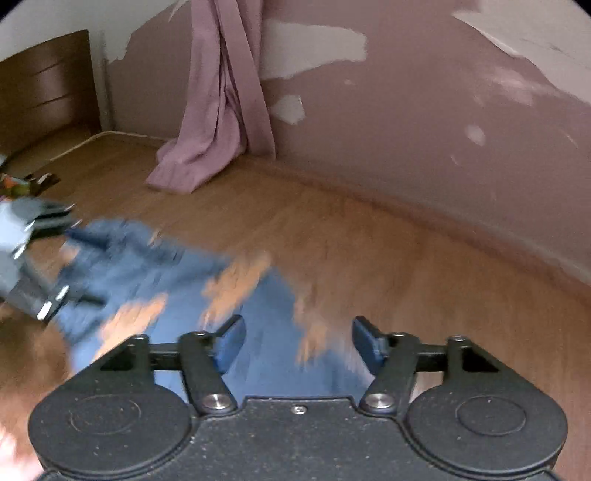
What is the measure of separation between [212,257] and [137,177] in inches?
15.73

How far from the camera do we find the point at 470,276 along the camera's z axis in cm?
30.6

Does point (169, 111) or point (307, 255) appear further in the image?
point (169, 111)

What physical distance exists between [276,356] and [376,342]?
0.15 meters

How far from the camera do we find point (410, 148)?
1.414 feet

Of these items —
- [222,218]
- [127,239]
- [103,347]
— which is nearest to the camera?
[103,347]

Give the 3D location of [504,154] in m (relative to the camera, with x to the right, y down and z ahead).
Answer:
(0.328, -0.162, 0.332)

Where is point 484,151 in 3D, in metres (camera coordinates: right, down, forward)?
(0.299, -0.169, 0.351)

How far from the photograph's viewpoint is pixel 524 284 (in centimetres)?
28.6

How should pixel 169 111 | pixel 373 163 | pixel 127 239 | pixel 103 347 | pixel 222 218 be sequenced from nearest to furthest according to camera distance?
pixel 103 347
pixel 127 239
pixel 222 218
pixel 373 163
pixel 169 111

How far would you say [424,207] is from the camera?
0.42 meters

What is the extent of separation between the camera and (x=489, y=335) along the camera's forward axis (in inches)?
9.41

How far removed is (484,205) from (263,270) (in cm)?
38.4

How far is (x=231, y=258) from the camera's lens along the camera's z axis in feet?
1.10

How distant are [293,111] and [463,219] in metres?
0.39

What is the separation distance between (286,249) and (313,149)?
29.7cm

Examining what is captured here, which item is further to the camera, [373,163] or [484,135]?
[373,163]

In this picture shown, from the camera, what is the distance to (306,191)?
462 mm

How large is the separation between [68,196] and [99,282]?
46.6 centimetres

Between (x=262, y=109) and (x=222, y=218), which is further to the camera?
(x=262, y=109)

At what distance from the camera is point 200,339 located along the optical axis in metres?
0.09

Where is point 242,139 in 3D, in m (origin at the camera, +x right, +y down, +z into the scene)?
(-0.120, -0.247, 0.544)

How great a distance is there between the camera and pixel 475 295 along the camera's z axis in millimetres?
282
